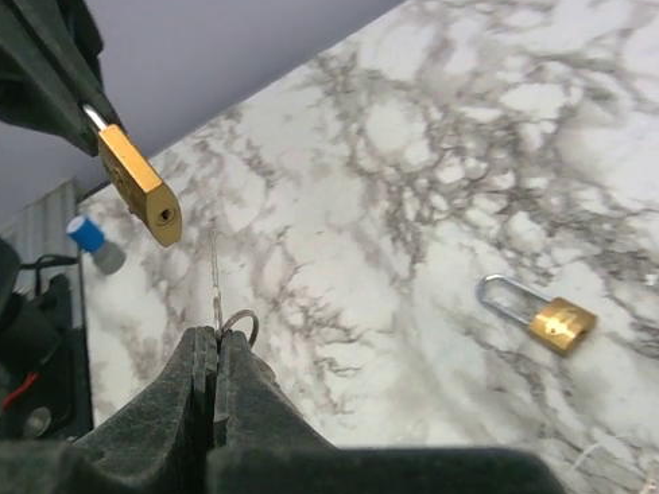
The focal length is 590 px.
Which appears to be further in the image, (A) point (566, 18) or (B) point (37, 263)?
(B) point (37, 263)

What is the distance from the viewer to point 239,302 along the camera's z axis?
1.621 ft

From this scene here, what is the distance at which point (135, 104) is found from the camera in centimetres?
72.3

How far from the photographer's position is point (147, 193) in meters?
0.175

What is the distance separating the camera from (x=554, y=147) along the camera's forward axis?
18.92 inches

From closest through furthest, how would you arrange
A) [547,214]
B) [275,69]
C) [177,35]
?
[547,214] < [177,35] < [275,69]

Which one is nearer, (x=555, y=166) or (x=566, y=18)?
(x=555, y=166)

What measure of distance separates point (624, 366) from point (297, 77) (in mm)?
482

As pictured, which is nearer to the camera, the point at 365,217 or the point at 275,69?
the point at 365,217

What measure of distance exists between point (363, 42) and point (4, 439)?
22.13 inches

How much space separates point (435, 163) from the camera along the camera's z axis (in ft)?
1.696

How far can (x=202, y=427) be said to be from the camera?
0.086 meters

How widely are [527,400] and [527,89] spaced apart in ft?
0.954

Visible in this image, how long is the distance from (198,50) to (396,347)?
483 millimetres

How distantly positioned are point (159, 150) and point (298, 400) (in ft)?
1.577

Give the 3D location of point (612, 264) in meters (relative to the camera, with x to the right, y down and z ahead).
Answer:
(0.176, 0.012, 0.398)

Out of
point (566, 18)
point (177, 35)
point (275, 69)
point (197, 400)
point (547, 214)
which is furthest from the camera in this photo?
point (275, 69)

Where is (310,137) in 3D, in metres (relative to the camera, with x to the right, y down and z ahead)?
(-0.022, -0.111, 0.608)

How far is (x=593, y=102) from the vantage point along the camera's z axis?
49.6cm

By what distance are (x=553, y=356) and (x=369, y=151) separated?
0.262 meters

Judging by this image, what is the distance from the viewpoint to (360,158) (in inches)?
21.93

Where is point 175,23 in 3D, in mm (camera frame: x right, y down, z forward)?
(-184, -267, 686)

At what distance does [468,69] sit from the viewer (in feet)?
1.914
